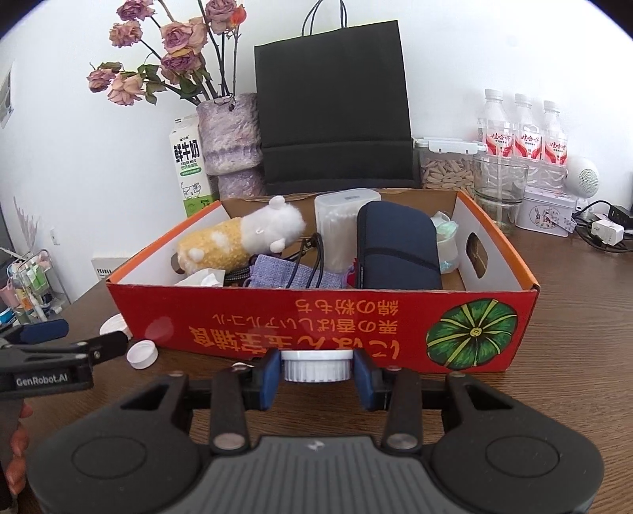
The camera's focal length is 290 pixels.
(1) hey which is further back, the white ribbed cap at x=317, y=366 or the lilac cloth bag at x=289, y=273
Answer in a sentence.
Solution: The lilac cloth bag is further.
(2) Tell me how far into the scene the dark blue pouch at x=396, y=249 sits, measured from the camera. Roughly is fine. Answer in a sentence.
Solution: That's 8 inches.
(3) Determine whether the red box at x=356, y=328 or pixel x=160, y=160 is closer to the camera. Tell me briefly.
Solution: The red box at x=356, y=328, I think.
(4) Which of pixel x=260, y=255 or pixel x=430, y=177 is the shorter distance from the camera? Answer in a sentence.
Solution: It's pixel x=260, y=255.
(5) Could you estimate how far pixel x=497, y=172 is from the camera? Roughly is fine. Answer in a sentence.
Solution: I'd say 14 inches.
(6) How far from the white ribbed cap at x=317, y=366 is the lilac cloth bag at x=289, y=273? Roughly is fine. Answer in a sentence.
Solution: My estimate is 6 inches.
(7) Is pixel x=296, y=376 at less than 3 inches from the camera?
Solution: No
(8) distance from the red box at x=356, y=328 to the dark blue pouch at x=396, y=249? Roughly is fine. Tell me briefly.
Solution: Approximately 3 inches.
